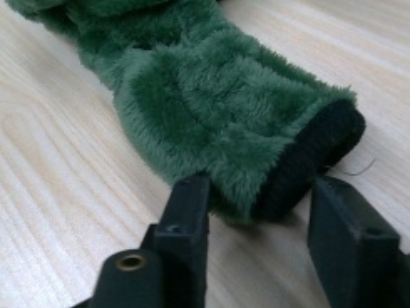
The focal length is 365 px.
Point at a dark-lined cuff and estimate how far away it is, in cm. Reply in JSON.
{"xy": [317, 146], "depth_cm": 9.7}
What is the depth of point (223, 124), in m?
0.11
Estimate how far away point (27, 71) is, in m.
0.17
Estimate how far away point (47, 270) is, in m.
0.12
